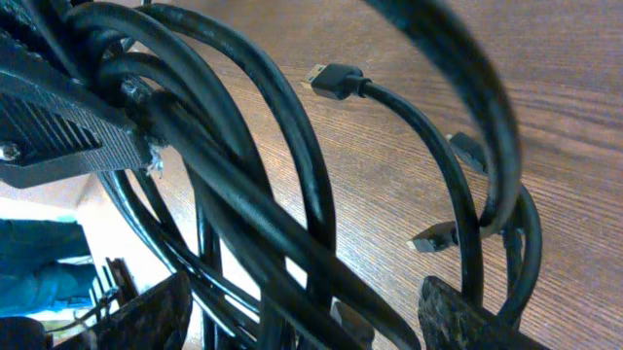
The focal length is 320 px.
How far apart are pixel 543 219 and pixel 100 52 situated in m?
0.205

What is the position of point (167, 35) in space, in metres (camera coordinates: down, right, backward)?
(-0.030, -0.030, -0.068)

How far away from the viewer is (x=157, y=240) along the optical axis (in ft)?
0.366

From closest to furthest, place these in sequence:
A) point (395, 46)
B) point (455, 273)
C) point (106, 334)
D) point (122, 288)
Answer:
point (106, 334) < point (455, 273) < point (395, 46) < point (122, 288)

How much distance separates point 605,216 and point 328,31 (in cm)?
27.5

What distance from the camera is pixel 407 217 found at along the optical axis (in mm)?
213

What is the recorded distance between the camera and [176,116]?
71 millimetres

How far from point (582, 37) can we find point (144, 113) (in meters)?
0.230

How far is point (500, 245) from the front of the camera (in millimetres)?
174

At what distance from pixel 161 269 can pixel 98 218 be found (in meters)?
0.308

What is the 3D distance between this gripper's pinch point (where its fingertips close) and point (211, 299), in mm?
35

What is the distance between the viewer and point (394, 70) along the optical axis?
25.8 cm

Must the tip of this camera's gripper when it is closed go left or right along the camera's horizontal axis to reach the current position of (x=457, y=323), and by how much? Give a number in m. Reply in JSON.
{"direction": "right", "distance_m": 0.034}

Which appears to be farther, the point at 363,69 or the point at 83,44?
the point at 363,69

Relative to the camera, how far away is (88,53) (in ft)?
0.281

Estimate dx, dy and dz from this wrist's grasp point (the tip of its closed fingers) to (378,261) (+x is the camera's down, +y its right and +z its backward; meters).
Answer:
(0.025, 0.048, -0.123)

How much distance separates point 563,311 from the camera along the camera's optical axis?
0.149 m

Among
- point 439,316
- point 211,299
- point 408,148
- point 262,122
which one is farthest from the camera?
point 262,122

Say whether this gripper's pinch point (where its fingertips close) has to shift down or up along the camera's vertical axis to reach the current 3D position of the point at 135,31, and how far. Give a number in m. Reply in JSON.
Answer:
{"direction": "up", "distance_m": 0.066}

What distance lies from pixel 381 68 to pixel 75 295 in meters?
1.419

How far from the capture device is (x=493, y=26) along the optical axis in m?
0.215

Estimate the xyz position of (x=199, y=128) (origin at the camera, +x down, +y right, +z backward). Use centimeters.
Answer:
(-1.0, -2.5, -7.2)

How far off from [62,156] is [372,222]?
0.183 metres

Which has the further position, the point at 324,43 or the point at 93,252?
the point at 93,252

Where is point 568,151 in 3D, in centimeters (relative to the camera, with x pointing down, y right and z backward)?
(-1.2, 13.9, -16.7)

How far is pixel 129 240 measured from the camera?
48.7 cm

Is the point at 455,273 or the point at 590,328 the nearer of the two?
the point at 590,328
